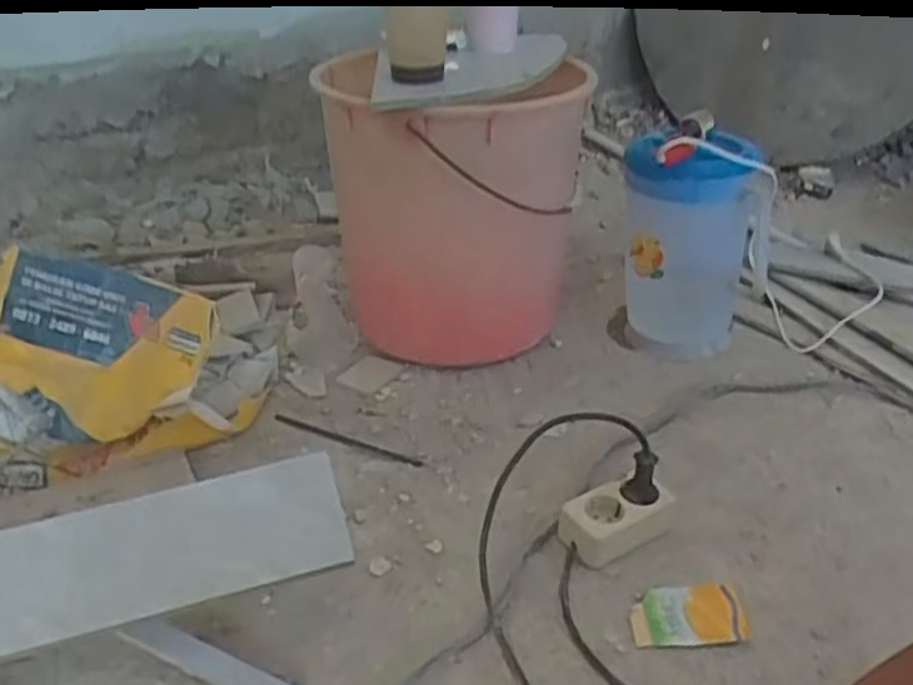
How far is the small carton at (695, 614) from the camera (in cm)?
75.7
